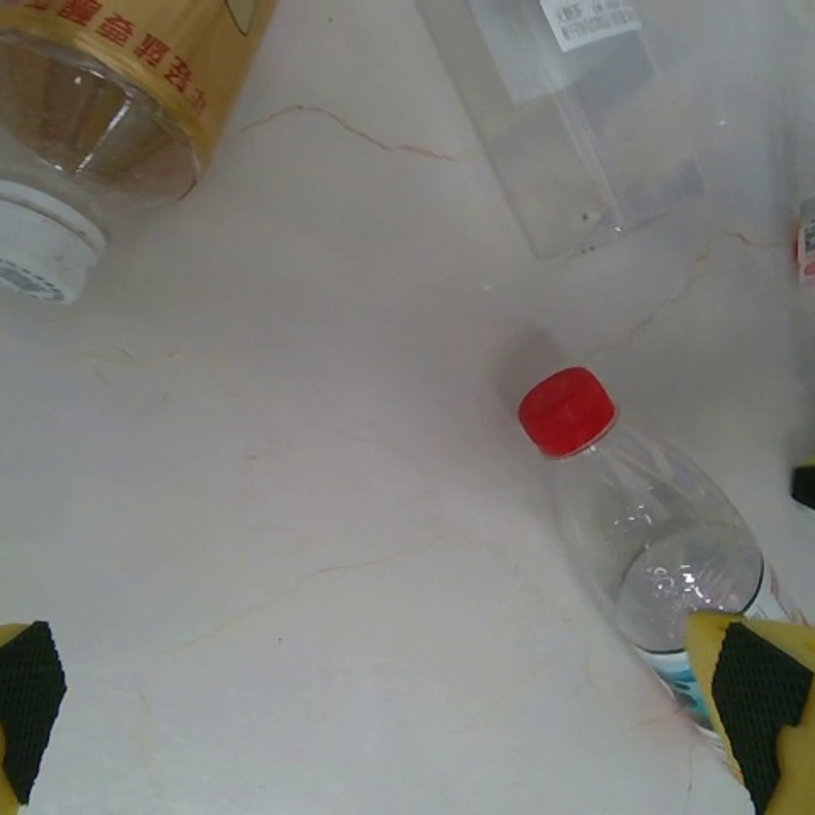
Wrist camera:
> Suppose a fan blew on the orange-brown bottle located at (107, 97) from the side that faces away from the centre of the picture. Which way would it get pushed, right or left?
right
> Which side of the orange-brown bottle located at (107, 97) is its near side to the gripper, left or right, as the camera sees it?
right
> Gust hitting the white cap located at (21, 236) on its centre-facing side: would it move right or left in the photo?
left
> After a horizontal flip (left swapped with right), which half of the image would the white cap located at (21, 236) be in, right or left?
right
